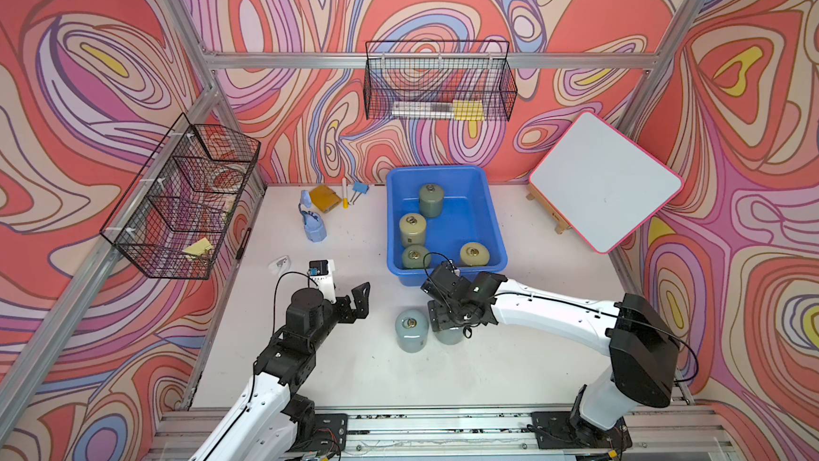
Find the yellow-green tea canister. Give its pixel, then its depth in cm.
(471, 254), 93.0 cm
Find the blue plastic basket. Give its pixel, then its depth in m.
(468, 236), 1.069 m
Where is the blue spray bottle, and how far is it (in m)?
(313, 227), 1.023 m
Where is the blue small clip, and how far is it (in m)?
(359, 188), 1.215 m
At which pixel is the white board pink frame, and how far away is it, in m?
(599, 193), 0.988 m
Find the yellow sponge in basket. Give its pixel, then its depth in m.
(202, 245), 0.727 m
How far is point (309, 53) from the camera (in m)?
0.909
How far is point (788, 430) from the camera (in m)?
0.619
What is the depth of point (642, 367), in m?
0.429
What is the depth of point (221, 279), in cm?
102.3
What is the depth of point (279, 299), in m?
0.713
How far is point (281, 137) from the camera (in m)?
1.113
